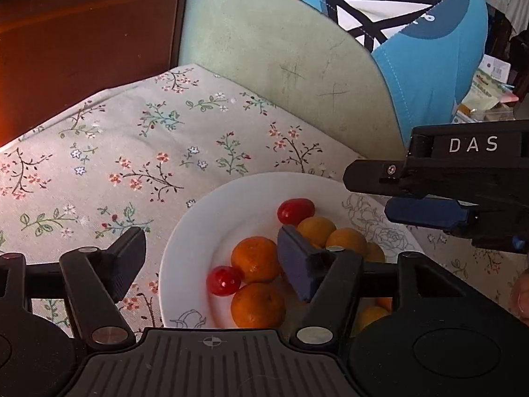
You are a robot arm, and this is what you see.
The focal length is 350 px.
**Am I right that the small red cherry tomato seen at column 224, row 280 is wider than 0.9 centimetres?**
yes

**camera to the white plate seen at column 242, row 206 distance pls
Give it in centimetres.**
about 26.0 centimetres

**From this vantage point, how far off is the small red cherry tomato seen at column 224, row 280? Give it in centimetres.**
about 19.9 centimetres

